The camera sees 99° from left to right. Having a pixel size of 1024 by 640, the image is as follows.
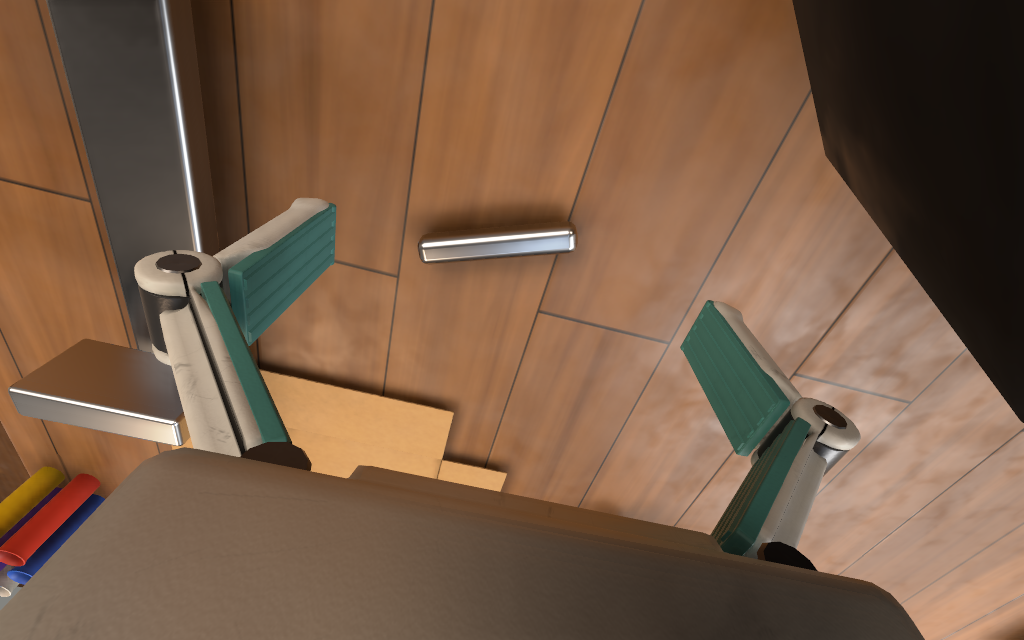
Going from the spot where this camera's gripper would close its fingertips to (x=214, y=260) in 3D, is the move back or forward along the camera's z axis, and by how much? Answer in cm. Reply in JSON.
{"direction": "back", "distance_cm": 6.3}

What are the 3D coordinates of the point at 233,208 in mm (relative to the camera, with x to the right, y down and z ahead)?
(-178, -71, 279)

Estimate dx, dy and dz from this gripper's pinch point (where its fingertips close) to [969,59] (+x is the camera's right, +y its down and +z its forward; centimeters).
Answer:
(5.7, -1.9, -11.4)

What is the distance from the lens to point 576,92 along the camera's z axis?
235 mm

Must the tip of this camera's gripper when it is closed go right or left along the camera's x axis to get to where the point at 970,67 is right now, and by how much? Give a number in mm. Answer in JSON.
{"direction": "right", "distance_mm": 57}

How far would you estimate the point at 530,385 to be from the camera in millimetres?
346

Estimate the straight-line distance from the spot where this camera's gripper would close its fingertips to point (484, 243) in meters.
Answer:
0.10

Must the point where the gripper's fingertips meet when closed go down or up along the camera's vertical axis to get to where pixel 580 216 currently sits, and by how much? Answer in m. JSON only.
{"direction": "up", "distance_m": 0.049}

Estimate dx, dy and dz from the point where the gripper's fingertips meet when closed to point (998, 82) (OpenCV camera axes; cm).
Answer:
(5.6, -1.4, -11.8)

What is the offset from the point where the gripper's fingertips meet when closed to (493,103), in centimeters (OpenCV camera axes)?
(-1.4, -10.3, 6.8)

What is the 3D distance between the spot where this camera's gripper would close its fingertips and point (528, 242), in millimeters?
97

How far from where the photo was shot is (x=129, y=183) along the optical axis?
9.28 inches

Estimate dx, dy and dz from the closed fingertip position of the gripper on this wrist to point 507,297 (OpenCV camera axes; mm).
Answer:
(-7, 0, 133)

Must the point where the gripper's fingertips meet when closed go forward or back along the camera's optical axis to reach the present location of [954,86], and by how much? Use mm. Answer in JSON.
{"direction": "back", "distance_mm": 109}

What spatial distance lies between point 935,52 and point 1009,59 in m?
0.02

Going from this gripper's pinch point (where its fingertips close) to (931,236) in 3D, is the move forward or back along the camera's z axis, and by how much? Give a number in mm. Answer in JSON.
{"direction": "back", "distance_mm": 85}

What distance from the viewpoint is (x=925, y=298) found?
29.0 centimetres

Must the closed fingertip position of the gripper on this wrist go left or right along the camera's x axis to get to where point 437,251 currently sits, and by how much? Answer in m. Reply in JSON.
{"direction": "left", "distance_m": 0.050}
